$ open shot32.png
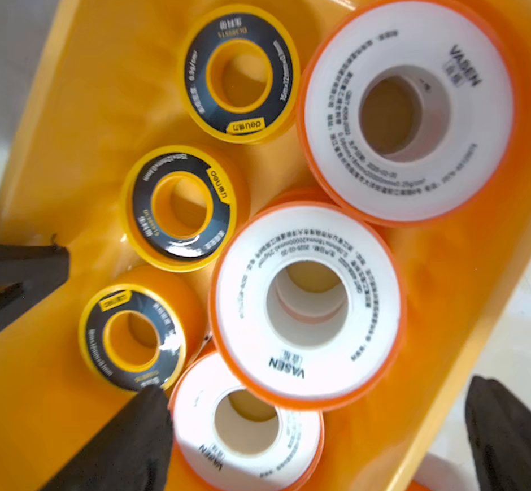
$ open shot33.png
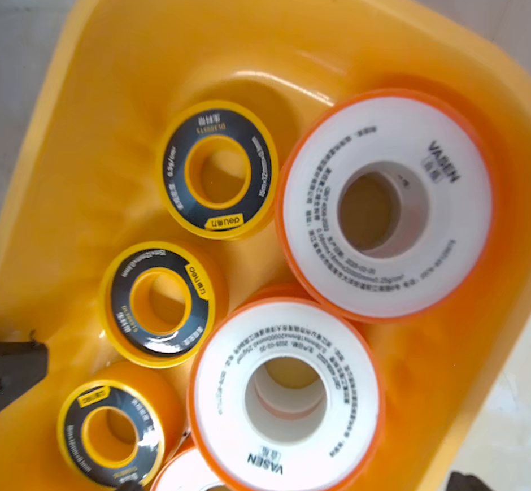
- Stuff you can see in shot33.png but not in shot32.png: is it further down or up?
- up
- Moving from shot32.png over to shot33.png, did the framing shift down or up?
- up
